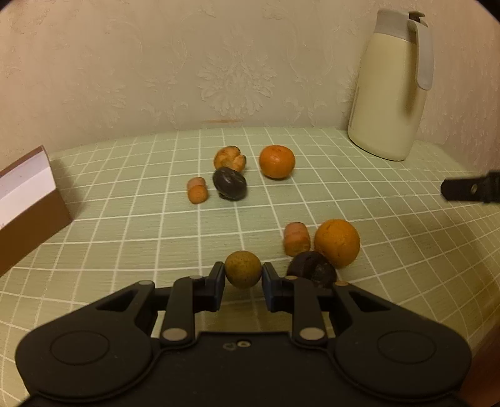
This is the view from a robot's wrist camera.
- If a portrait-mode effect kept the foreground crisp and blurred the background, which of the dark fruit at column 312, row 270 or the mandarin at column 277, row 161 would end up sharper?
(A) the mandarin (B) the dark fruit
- (B)
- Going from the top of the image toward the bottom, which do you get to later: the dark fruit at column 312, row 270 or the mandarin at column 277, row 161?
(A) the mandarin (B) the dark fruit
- (B)
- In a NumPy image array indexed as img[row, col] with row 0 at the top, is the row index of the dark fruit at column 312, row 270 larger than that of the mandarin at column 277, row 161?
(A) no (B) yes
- (B)
